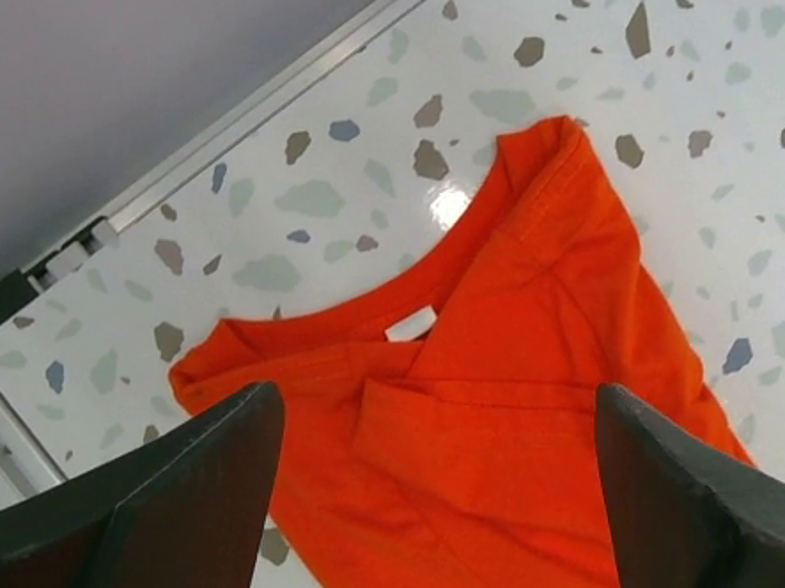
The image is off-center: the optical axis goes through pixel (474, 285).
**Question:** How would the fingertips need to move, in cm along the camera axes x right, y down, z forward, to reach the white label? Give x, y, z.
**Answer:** (-2.0, -0.6, 19.2)

